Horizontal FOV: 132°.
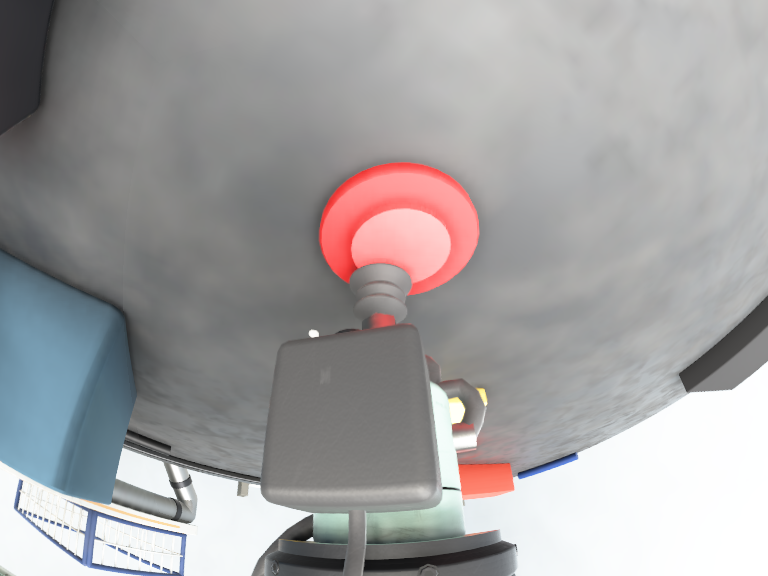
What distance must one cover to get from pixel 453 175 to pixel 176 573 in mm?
916

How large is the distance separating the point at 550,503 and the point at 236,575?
153.3 centimetres

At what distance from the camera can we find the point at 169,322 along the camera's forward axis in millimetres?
161

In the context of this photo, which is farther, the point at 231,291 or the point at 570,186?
the point at 231,291

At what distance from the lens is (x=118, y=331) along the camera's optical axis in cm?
14.5

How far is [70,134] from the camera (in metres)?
0.077

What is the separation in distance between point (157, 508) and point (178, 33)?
773mm

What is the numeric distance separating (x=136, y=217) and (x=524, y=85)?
0.501 feet

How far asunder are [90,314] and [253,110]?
147mm

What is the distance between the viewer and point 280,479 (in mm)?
49

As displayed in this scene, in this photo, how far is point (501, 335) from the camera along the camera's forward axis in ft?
0.594

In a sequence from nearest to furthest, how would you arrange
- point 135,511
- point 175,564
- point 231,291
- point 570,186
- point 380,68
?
point 380,68 < point 570,186 < point 231,291 < point 135,511 < point 175,564

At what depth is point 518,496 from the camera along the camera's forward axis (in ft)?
3.733

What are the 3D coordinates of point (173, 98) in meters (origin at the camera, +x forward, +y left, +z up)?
(0.079, 0.067, 0.060)

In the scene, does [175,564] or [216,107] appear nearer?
[216,107]

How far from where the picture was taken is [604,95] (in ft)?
0.269

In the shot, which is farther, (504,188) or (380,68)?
(504,188)

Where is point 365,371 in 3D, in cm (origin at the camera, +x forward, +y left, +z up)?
(6.1, 0.3, -1.6)

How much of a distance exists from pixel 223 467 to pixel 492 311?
1.691ft

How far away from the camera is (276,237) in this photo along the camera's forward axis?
0.407 ft

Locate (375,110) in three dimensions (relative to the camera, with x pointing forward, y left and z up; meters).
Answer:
(0.090, 0.003, 0.053)

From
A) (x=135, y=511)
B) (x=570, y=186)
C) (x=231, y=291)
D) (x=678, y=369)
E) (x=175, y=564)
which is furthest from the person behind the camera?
(x=175, y=564)

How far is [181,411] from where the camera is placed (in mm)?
263
